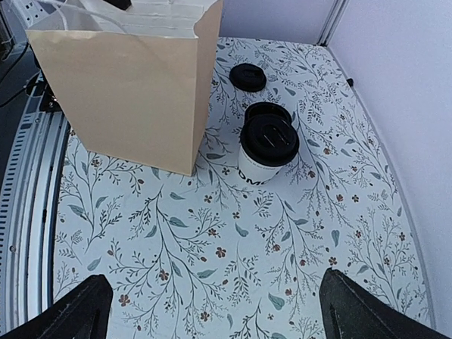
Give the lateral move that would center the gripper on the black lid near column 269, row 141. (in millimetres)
Should be 81 millimetres right.

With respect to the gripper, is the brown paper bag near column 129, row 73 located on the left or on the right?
Confirmed: left.

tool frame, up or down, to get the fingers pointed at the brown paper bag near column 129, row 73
The gripper should go up.

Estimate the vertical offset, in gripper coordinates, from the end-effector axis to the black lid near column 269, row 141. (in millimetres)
The gripper should go 41 millimetres down.

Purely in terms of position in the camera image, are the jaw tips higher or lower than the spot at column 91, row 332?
The jaw tips are higher in the camera image.

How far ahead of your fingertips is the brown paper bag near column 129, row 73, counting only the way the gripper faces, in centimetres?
Approx. 20.9 centimetres.

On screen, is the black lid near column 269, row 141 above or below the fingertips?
In the picture, the black lid near column 269, row 141 is above the fingertips.

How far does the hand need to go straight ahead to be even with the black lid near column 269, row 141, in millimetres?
The black lid near column 269, row 141: 269 millimetres.

